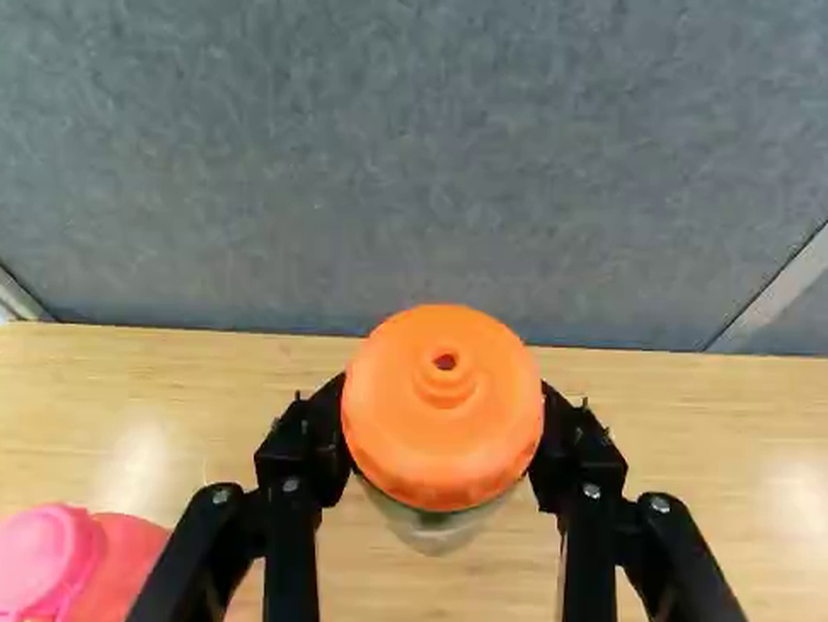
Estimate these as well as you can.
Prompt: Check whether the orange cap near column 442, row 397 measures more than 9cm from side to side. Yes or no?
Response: No

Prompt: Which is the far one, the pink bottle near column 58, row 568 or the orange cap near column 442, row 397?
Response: The pink bottle

